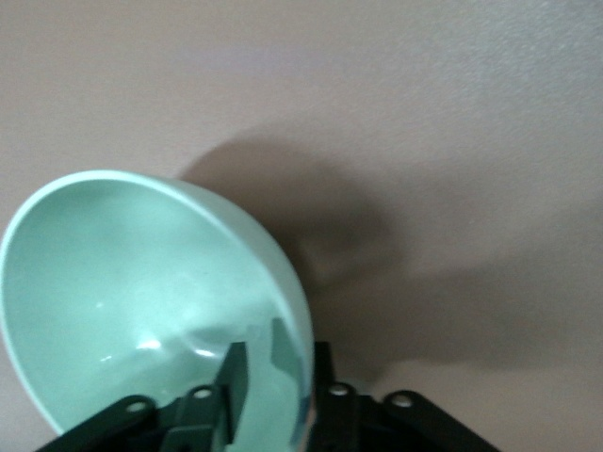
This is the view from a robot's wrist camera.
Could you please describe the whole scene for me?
A pale green bowl is tilted with its inside facing the camera, and a black gripper reaches in from the bottom edge with one finger on each side of the bowl's wall. Behind them is a plain beige-grey surface with soft, dark shadows falling across it.
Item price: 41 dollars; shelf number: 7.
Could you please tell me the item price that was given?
The item price given is 41 dollars.
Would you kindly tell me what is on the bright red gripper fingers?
The gripper fingers are black, not red.
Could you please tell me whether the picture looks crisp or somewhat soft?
The picture looks somewhat soft and slightly blurry.
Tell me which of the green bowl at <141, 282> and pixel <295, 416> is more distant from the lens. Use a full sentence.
Between the green bowl at <141, 282> and pixel <295, 416>, the more distant from the lens is the green bowl at <141, 282>.
